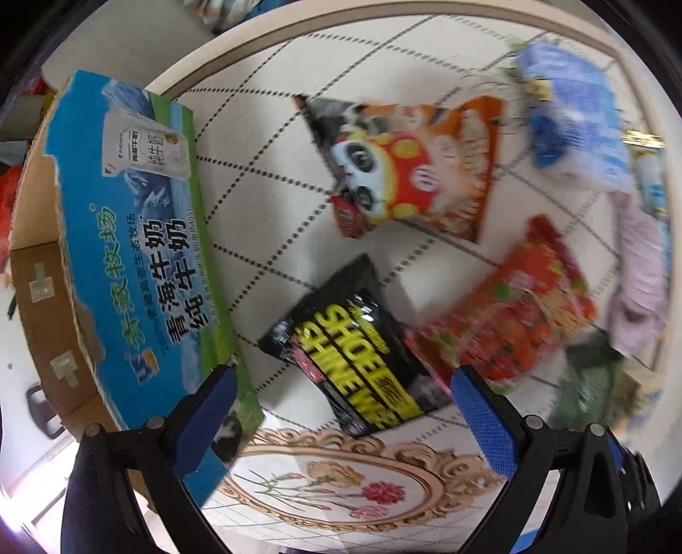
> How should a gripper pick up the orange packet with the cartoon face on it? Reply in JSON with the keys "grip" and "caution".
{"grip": "close the fingers gently across the middle of the packet", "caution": "avoid squeezing hard, as the wrapper could burst or the contents could be crushed"}
> I want to know how far the open milk carton box seen at <128, 238> is from the camera. Use millimeters.
Estimated at 94 millimetres.
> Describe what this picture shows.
A two-fingered gripper is held above a table with a patterned cover, where several colourful packets lie beside a blue and green cardboard box and a few other small items.
> Estimate the camera's range to the red snack bag seen at <512, 315>. Use millimeters.
Its depth is about 126 millimetres.
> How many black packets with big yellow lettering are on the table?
There is one black packet with big yellow lettering.
> More than 400 millimetres between the camera and pixel <385, 477>? Return a boolean.
False
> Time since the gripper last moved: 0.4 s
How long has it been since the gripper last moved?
0.4 s
